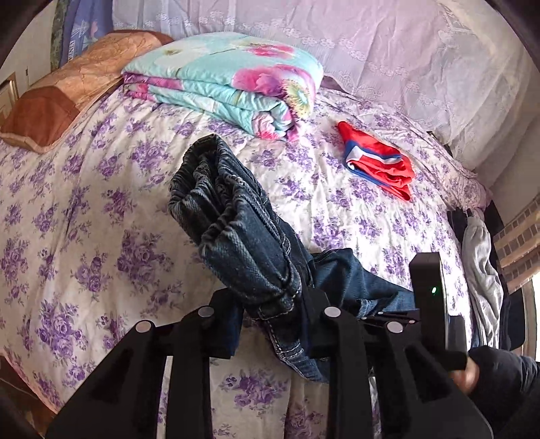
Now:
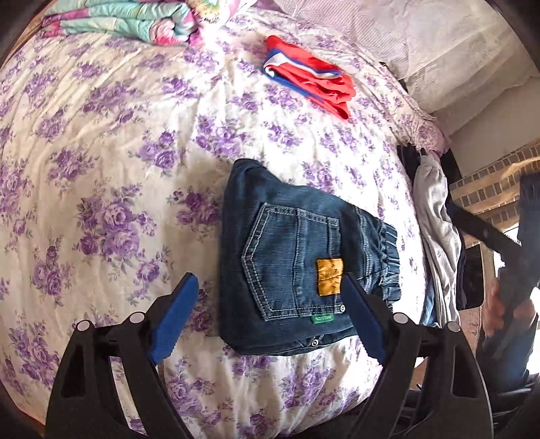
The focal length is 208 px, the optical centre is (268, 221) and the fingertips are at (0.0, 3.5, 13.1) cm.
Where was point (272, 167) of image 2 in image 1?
[364, 257]
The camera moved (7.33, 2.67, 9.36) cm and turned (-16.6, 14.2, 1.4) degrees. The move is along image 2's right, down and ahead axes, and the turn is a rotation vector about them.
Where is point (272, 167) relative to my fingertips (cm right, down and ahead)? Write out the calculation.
In image 1: (364, 257)
Lens distortion: too large to triangulate
Depth by eye ≈ 25.9 cm
Right of the camera ≈ 0.5 cm
Down from the camera ≈ -6.9 cm
Offset = (right, down, depth) - fingertips = (0.5, -6.9, 25.9) - (0.0, 3.5, 13.1) = (0.5, -10.4, 12.8) cm
Between the fingers? no
